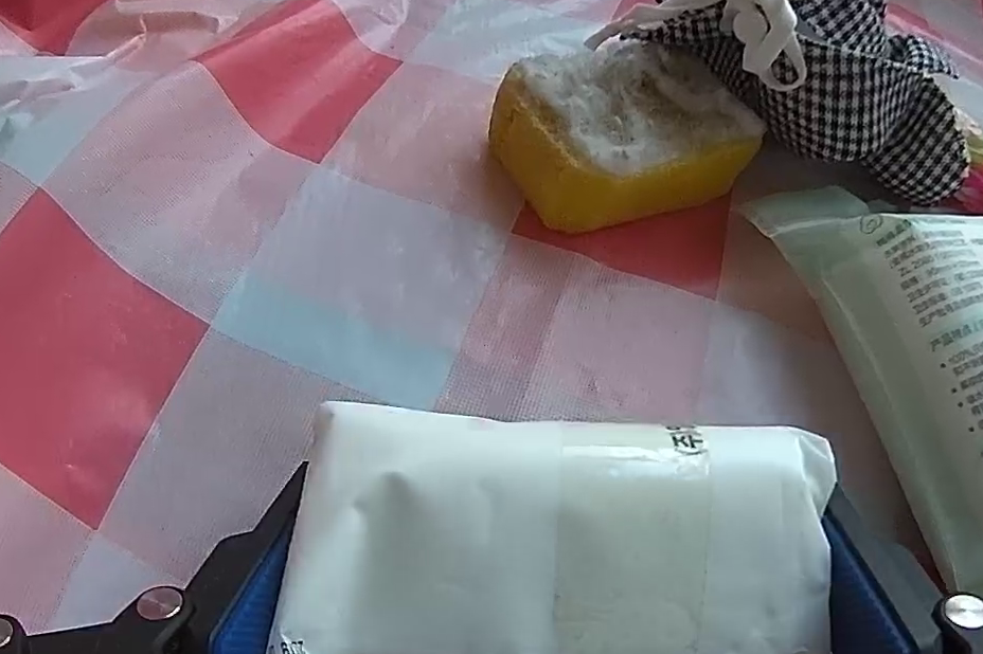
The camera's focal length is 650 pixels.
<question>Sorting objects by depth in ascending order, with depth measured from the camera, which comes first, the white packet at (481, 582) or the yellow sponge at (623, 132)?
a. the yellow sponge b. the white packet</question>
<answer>b</answer>
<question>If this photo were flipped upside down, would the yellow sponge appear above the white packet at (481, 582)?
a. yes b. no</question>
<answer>b</answer>
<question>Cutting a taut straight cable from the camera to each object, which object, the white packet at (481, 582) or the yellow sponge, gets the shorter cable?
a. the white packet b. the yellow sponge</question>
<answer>a</answer>
